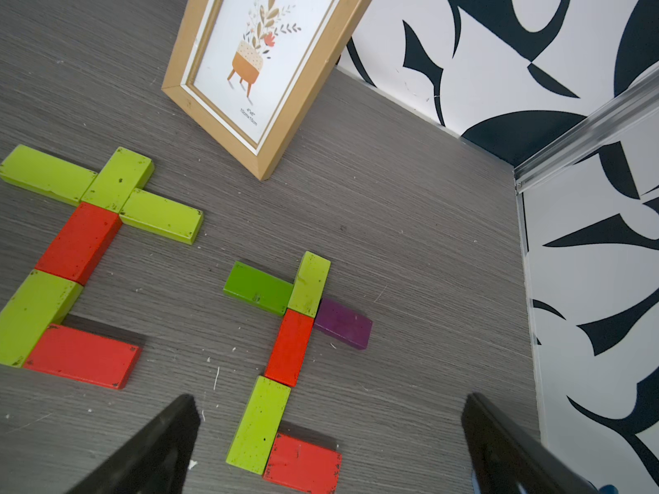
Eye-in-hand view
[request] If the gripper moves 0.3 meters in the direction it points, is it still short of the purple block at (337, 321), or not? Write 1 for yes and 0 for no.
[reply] 0
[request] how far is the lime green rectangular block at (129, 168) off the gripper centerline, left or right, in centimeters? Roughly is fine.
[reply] 19 centimeters left
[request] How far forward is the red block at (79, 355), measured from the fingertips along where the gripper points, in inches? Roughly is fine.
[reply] approximately 3 inches
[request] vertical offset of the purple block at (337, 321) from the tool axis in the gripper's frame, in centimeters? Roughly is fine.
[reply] 10 centimeters down
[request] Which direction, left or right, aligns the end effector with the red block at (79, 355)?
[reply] left
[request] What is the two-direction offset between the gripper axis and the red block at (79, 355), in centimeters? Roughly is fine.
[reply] 19 centimeters left, then 6 centimeters down
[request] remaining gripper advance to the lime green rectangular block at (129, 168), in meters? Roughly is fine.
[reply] approximately 0.19 meters
